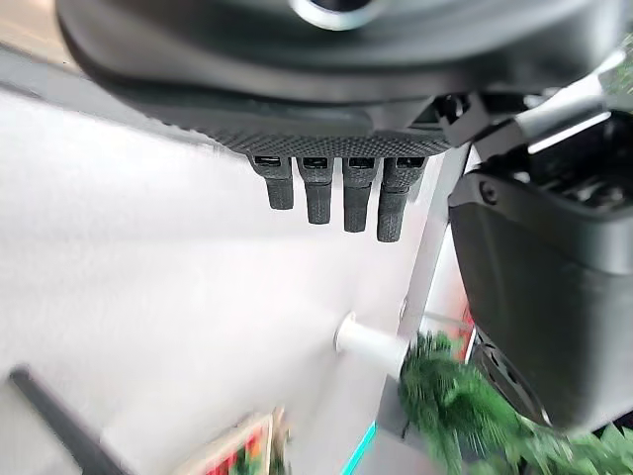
**If you measured from the camera, would the spot at pixel column 15, row 311 or the spot at pixel column 134, row 264 be closer?**
spot at pixel column 15, row 311

**The spot at pixel column 160, row 55: less than 10 centimetres from camera? Reply YES or NO.**
YES

**dist the spot at pixel column 13, row 271 to the spot at pixel column 122, row 392? (in centimetres) Just the number.**
40.4

**Depth to the spot at pixel column 465, row 244, please. (in centimetres) Just the number.**
7.6

**Say whether the spot at pixel column 13, row 271 sits closer to the lens than the spot at pixel column 122, row 392 does. Reply YES or NO.**
YES

**What's the depth of the spot at pixel column 471, row 290 in this frame? (in centimetres) Just the number.**
8.1

